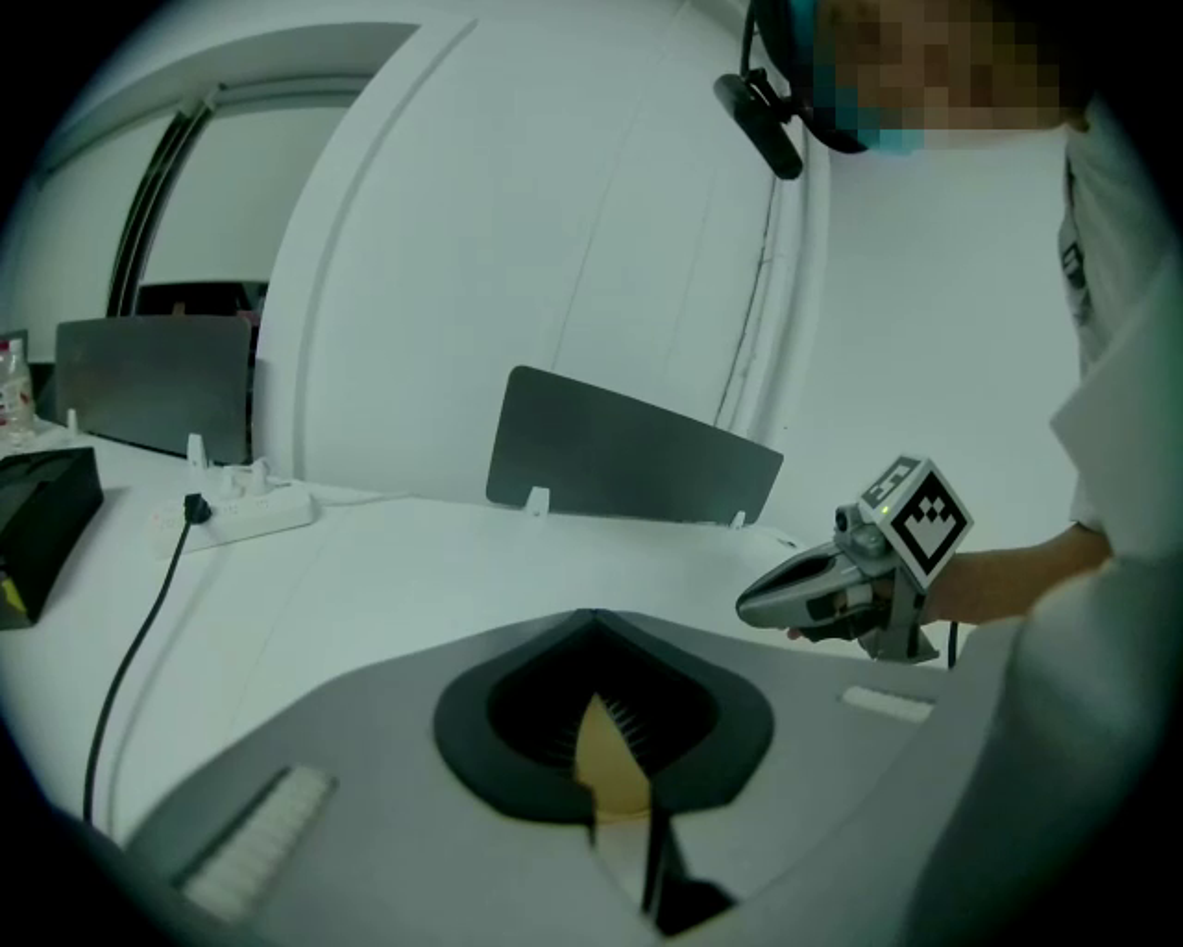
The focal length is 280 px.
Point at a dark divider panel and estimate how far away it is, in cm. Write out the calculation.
Pixel: (629, 454)
Opposite edges: (622, 516), (649, 403)
Size in pixels = √((649 - 622)² + (516 - 403)²) = 116 px
Actual size ≈ 24.1 cm
Depth = focal length · actual size / size in pixels = 280 · 24.1 / 116 = 58.2 cm
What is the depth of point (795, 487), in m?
0.857
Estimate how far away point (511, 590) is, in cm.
30.8
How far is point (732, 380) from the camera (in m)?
0.737
